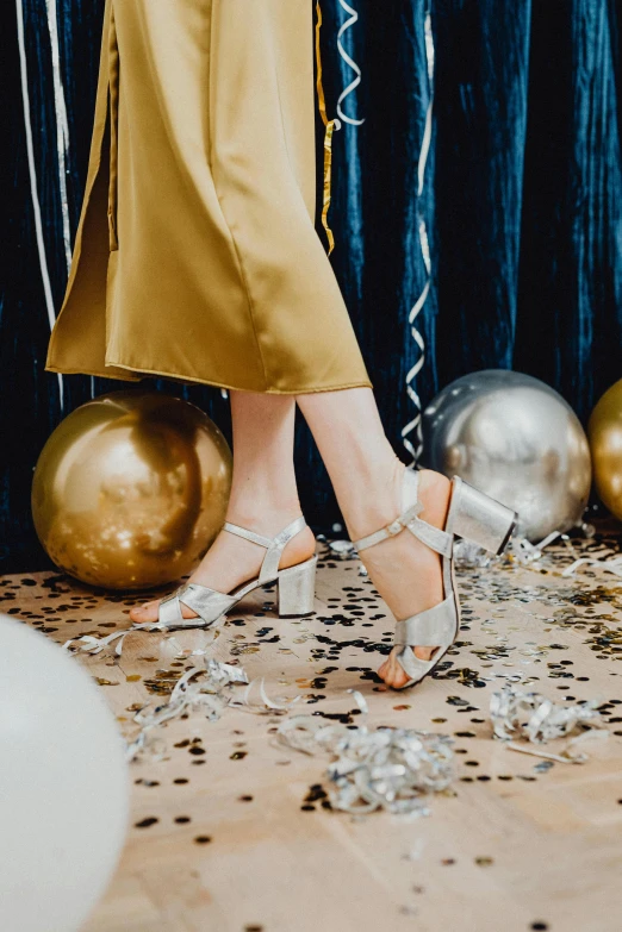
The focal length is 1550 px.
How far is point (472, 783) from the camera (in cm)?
144.0
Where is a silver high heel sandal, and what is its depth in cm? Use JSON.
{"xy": [459, 524], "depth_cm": 162.5}
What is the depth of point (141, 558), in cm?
192.8
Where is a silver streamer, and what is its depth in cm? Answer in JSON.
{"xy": [427, 263], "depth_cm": 236.7}
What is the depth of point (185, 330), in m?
1.64
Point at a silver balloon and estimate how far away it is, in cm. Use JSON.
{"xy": [512, 446], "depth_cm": 215.4}
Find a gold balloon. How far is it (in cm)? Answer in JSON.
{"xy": [130, 490], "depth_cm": 189.0}
